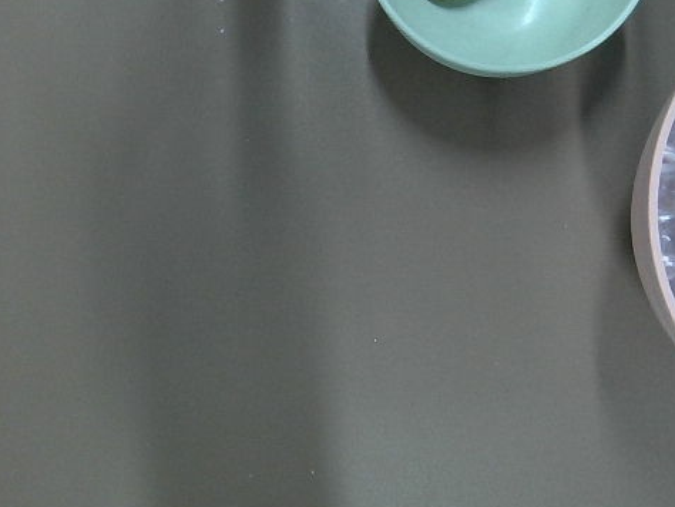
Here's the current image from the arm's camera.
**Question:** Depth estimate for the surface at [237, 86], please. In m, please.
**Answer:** roughly 0.353 m

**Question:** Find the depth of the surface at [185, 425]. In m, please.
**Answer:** roughly 0.347 m

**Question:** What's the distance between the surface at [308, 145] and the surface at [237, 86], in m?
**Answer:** roughly 0.050 m

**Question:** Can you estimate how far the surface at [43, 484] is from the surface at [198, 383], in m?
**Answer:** roughly 0.095 m

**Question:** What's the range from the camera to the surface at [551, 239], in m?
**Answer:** roughly 0.339 m

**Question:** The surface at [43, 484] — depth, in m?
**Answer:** roughly 0.350 m

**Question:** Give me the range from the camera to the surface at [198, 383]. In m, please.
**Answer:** roughly 0.348 m

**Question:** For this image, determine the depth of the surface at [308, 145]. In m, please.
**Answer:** roughly 0.350 m

